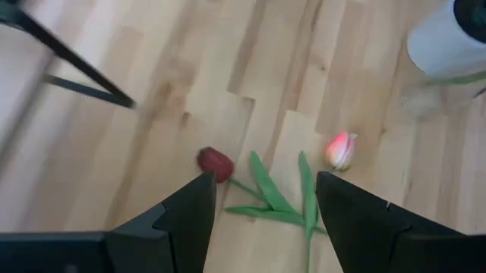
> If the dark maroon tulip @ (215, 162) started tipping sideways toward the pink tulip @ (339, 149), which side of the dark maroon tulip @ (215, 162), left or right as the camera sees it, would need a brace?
Right.
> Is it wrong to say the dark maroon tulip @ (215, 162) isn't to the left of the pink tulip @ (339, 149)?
Yes.
